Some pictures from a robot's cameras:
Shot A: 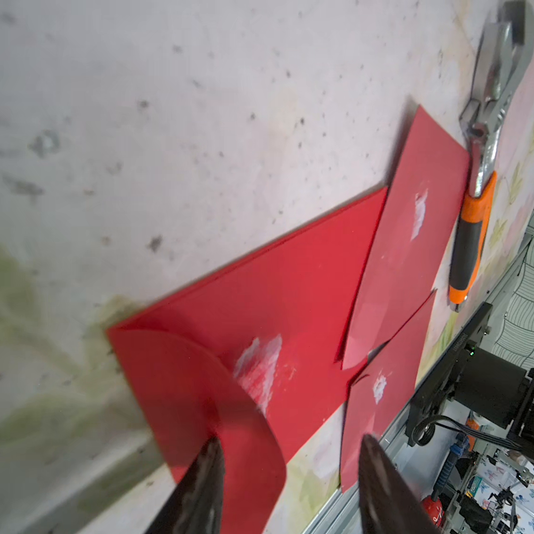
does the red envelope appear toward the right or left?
Right.
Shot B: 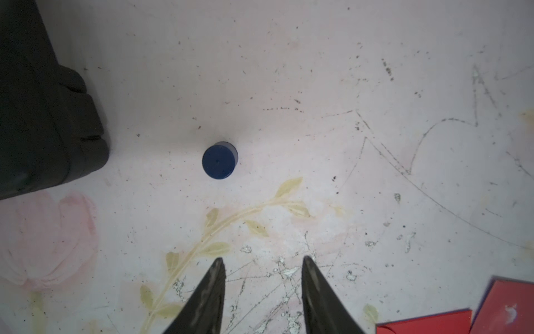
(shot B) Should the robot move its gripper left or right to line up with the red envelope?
Right.
